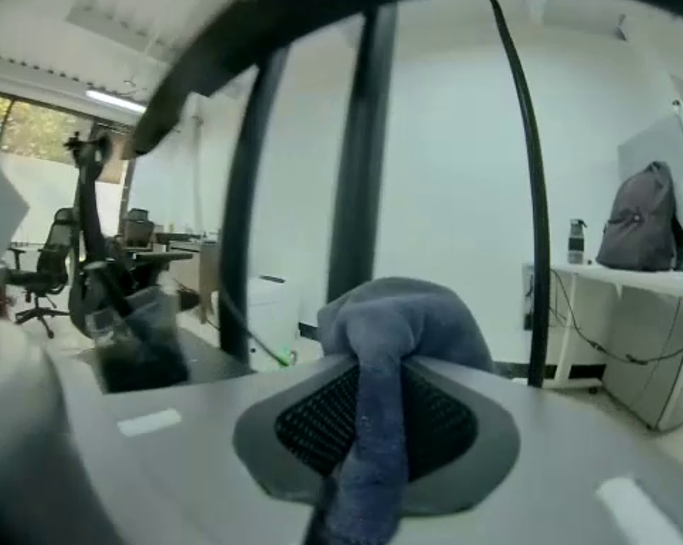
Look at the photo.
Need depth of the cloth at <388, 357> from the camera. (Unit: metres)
Close to 0.093 m.
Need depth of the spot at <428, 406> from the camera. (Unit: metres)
Close to 0.077 m.
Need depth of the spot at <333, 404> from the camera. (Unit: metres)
Close to 0.082 m.
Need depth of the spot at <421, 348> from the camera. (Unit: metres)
Close to 0.098 m.
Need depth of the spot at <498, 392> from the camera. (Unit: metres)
Close to 0.056 m.
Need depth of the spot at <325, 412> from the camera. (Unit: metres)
Close to 0.077 m.
